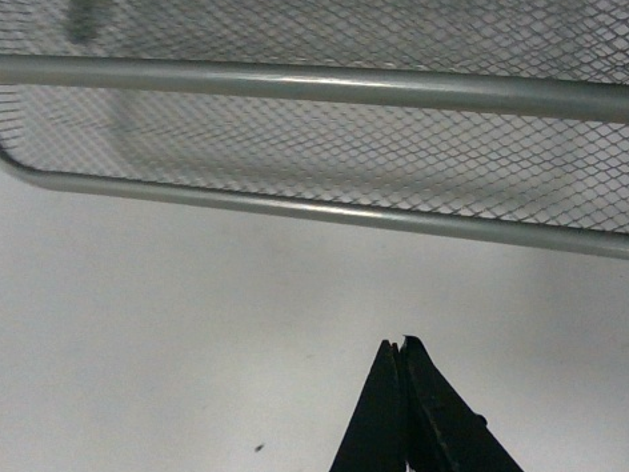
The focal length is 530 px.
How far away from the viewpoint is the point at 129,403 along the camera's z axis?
210mm

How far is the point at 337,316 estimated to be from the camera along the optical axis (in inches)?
7.67

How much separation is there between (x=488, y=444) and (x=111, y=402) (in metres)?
0.178

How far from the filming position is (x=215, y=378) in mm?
203

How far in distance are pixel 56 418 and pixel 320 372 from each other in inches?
4.41

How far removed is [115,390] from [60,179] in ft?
0.278

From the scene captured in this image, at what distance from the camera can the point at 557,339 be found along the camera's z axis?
0.175 meters

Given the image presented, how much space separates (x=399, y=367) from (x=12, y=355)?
201 millimetres

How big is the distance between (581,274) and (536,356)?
32mm

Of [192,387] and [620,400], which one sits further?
[192,387]

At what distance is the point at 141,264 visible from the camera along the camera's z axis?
0.219 meters

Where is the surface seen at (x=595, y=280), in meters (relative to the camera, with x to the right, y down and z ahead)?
(0.095, 0.015, 0.175)

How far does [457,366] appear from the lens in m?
0.182

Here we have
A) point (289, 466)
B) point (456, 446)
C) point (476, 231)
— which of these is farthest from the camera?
point (289, 466)

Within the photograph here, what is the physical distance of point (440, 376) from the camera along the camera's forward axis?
0.282 feet

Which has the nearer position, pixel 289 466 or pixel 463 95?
pixel 463 95

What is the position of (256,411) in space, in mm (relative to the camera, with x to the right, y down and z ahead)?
(-21, 65, 196)

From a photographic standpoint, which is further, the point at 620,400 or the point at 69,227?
the point at 69,227

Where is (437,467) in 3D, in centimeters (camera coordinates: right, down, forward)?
(1.7, 3.2, 7.3)

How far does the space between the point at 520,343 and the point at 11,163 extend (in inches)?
7.55

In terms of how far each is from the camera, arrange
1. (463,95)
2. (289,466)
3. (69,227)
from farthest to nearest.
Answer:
(69,227) → (289,466) → (463,95)

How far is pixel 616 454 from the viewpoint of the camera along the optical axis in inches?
6.51

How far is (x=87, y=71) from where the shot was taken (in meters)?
0.134
